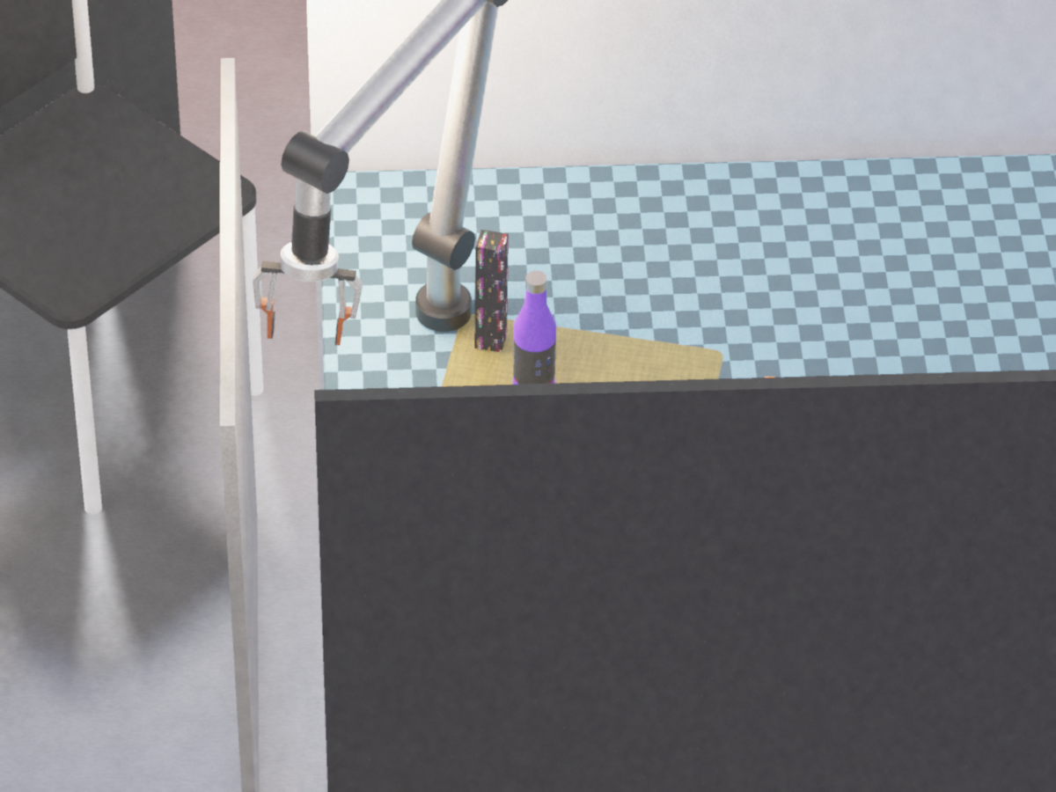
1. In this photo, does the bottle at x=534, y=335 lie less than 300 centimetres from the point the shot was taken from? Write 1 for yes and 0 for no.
0
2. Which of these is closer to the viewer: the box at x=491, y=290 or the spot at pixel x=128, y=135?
the box at x=491, y=290
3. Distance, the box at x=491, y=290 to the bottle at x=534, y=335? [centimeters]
13 centimetres
